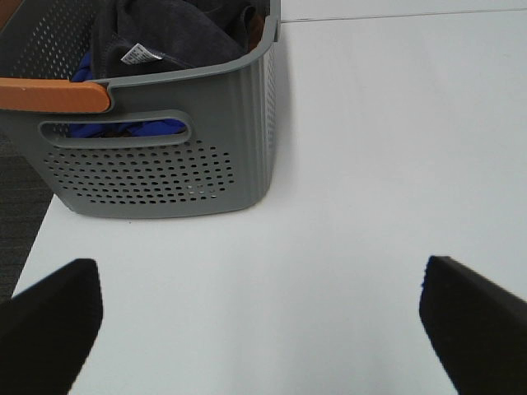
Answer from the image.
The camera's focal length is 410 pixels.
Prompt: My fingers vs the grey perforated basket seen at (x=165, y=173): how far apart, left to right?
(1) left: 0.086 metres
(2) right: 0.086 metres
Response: (1)

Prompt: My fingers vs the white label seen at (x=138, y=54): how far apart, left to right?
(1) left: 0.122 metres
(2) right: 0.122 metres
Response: (1)

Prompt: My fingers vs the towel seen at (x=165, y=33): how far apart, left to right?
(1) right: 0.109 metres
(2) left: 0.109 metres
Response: (2)

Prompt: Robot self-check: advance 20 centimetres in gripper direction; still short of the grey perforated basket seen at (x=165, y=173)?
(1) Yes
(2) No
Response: (1)

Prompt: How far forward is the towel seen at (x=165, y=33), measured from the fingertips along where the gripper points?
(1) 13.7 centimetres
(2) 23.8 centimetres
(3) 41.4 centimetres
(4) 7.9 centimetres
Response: (3)

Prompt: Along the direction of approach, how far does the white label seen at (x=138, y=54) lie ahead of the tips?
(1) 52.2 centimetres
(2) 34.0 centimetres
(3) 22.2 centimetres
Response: (2)

